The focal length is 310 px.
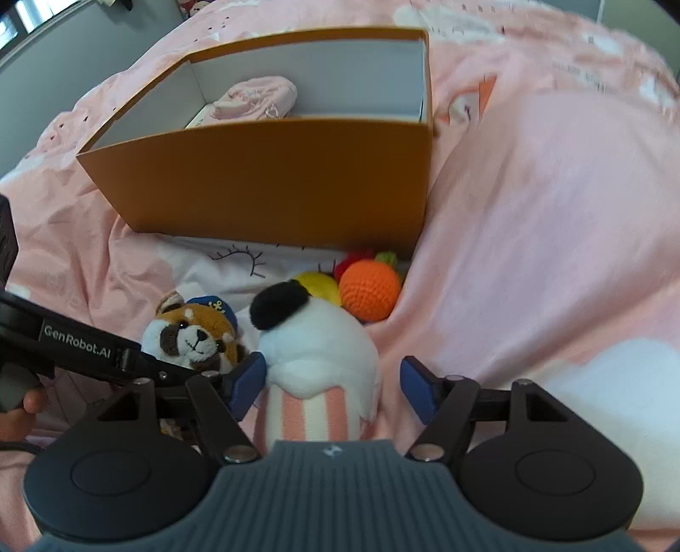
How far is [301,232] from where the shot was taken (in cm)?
24.6

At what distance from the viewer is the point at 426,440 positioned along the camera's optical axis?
2.43 inches

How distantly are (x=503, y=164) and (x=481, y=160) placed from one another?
0.75 inches

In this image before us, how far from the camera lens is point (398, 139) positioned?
0.15 m

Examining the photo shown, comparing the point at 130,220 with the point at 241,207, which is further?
the point at 130,220

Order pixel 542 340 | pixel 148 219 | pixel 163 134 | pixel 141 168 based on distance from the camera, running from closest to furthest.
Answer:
pixel 542 340
pixel 163 134
pixel 141 168
pixel 148 219

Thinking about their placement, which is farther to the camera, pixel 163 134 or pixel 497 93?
pixel 497 93

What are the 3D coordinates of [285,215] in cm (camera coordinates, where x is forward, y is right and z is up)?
(23.2, -3.7, 5.2)

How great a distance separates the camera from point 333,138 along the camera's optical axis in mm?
162

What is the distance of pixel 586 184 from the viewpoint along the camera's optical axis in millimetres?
121

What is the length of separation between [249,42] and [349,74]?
0.419ft

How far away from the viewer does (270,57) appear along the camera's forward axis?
0.991 ft

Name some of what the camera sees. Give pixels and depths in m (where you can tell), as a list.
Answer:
- black ear (279, 305)
- orange cardboard box (272, 178): 0.200 m

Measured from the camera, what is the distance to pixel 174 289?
0.876 ft

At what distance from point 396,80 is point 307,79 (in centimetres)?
10.6

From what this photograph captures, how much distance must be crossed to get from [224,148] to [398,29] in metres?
0.23

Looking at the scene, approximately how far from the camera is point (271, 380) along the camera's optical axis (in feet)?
0.42

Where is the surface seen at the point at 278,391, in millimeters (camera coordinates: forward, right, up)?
(123, -23, -43)
